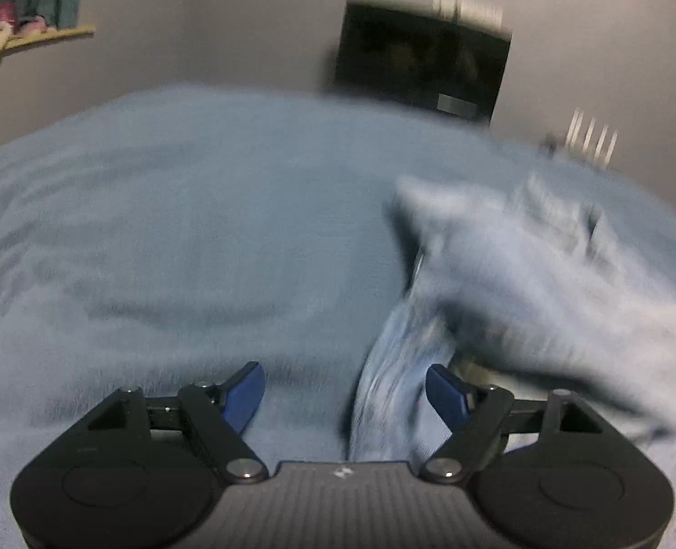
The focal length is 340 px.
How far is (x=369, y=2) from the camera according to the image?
54.82 inches

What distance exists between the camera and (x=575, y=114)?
139.1cm

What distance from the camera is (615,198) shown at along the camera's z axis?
25.34 inches

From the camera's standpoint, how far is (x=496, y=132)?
64.03 inches

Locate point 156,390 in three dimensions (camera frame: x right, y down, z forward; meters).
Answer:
(-0.100, 0.063, 0.160)

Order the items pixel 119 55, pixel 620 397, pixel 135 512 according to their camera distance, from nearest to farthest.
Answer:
pixel 135 512, pixel 620 397, pixel 119 55

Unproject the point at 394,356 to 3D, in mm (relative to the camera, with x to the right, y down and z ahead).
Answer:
(32, 47, 189)

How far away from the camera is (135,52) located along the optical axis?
144.1 centimetres

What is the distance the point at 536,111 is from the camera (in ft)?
4.856

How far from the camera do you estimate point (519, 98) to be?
148.3 cm

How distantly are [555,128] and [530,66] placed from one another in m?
0.376

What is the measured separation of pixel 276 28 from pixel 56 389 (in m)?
2.227

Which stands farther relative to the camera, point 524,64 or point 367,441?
point 524,64

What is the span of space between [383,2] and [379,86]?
0.518 meters

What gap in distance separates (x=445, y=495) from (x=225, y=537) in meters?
0.039

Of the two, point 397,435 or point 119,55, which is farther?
point 119,55

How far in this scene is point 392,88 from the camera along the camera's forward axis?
1635mm
